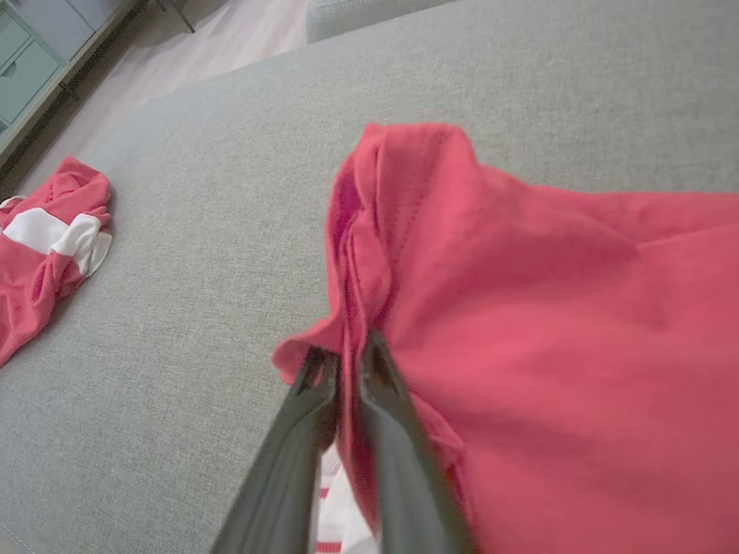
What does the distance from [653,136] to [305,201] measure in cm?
17.7

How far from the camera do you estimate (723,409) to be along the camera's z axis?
10.3cm

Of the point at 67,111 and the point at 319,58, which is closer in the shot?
the point at 319,58

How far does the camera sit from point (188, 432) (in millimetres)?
191

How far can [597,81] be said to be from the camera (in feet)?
0.680

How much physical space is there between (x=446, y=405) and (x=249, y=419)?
0.377 feet

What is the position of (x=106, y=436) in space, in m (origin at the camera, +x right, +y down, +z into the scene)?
(-0.161, 0.097, 0.213)

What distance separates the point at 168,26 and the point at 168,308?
238.4cm

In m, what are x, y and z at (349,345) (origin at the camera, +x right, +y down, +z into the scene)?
(-0.005, 0.018, 0.096)

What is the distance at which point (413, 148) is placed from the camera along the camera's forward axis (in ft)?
0.394

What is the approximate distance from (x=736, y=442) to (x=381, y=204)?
11.5 cm

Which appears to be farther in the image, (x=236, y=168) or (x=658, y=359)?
(x=236, y=168)

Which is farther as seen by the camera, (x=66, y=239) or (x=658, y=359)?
(x=66, y=239)

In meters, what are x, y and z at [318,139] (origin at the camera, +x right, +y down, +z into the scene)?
(-0.036, -0.095, 0.270)

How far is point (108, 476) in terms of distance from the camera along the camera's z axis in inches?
7.93

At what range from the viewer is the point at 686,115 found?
177mm

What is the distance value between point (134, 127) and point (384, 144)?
0.459m

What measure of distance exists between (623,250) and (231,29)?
1915mm

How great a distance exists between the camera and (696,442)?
0.101 m

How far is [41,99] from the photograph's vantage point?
1.693m

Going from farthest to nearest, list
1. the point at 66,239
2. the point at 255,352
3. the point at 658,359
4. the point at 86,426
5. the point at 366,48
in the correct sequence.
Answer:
the point at 366,48, the point at 66,239, the point at 86,426, the point at 255,352, the point at 658,359

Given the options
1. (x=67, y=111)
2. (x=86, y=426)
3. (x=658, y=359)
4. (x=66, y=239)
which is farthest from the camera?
(x=67, y=111)

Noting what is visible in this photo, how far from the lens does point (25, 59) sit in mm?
1624
